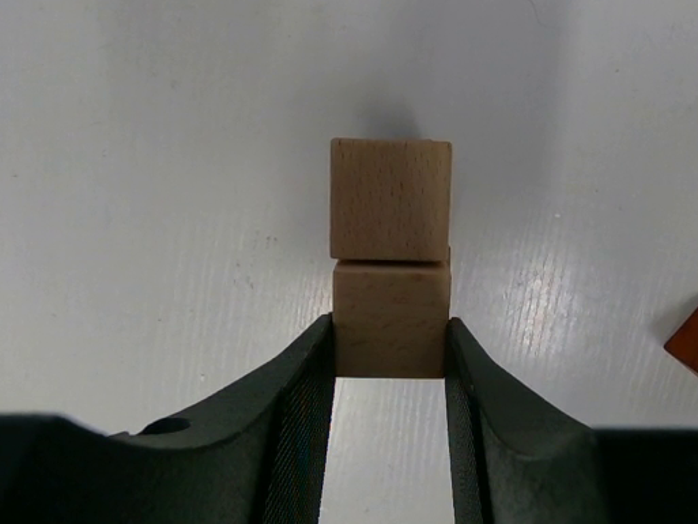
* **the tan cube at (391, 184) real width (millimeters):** 30
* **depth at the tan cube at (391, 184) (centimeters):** 13.5
